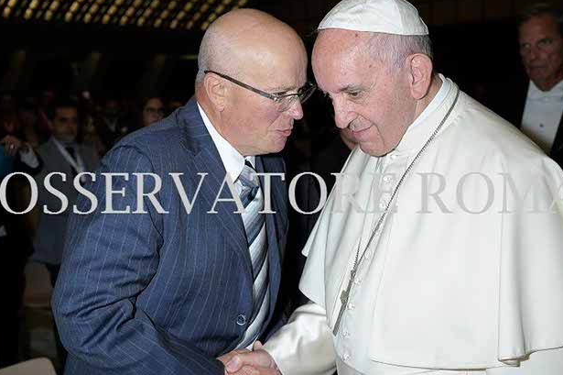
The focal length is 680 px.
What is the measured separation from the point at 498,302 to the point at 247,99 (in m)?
0.88

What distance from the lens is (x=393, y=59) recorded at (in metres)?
1.85

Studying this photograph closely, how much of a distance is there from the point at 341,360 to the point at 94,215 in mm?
843

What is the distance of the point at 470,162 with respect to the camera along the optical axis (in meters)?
1.82

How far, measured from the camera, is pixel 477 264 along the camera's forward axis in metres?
1.71

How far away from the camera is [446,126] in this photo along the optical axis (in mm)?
1943

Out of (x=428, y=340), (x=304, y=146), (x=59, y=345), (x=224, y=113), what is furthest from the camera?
(x=304, y=146)

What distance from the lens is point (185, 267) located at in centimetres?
185

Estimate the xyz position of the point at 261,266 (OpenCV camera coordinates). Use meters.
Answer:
(-0.06, 0.24, 2.12)

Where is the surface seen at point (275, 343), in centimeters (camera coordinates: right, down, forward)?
(-2, 49, 217)

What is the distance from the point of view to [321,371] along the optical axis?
225 cm

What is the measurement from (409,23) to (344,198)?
64 centimetres

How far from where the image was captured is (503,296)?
1.66 metres

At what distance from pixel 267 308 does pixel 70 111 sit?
11.6ft

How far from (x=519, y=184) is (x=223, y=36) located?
92 centimetres

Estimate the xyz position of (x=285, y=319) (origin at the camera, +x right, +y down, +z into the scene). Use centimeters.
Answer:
(1, 47, 245)

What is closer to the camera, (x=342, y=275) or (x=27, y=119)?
(x=342, y=275)

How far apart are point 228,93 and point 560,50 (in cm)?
289

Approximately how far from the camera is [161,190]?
1801mm

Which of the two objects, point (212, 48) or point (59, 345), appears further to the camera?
point (59, 345)

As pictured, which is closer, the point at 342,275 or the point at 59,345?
the point at 342,275

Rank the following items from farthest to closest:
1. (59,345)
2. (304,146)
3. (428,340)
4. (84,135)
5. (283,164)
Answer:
1. (304,146)
2. (84,135)
3. (59,345)
4. (283,164)
5. (428,340)

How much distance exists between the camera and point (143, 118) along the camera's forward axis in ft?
20.5
